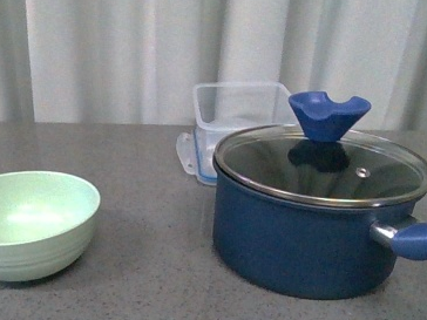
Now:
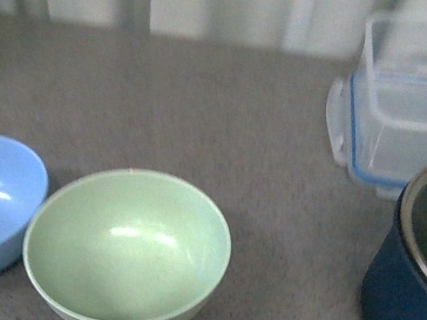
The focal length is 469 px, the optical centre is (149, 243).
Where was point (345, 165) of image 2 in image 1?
[194, 175]
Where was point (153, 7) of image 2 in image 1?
[35, 102]
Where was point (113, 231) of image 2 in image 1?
[11, 222]
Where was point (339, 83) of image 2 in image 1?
[185, 134]
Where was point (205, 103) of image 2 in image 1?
[83, 156]
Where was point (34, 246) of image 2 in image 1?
out of view
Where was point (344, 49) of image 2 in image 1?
[186, 119]
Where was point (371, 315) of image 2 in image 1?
[219, 242]
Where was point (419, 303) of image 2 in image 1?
[236, 199]
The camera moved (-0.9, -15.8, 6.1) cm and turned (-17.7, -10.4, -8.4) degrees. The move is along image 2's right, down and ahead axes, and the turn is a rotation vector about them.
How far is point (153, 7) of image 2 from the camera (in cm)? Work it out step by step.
Match in image 1: (35, 102)
Lens distortion: small
Without the rotation = (35, 102) rotated by (17.7, 10.4, 8.4) degrees = (148, -84)
Disparity in y = -84 - 7 = -91 px
Pixels from centre = -84 - 243 = -327 px
Depth = (focal length * move down - pixels from centre * move ahead) / disparity = (469 * (-15.8) - (-327) * 6.1) / (-91) = (-7410.2 - (-1994.7)) / (-91) = -5415.5 / (-91) = 59.5 cm
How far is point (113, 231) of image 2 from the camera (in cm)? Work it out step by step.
Match in image 1: (11, 222)
Lens distortion: small
Without the rotation = (11, 222) rotated by (17.7, 10.4, 8.4) degrees = (109, 59)
Disparity in y = 59 - 231 = -172 px
Pixels from centre = 59 - 243 = -184 px
Depth = (focal length * move down - pixels from centre * move ahead) / disparity = (469 * (-15.8) - (-184) * 6.1) / (-172) = (-7410.2 - (-1122.4)) / (-172) = -6287.8 / (-172) = 36.6 cm
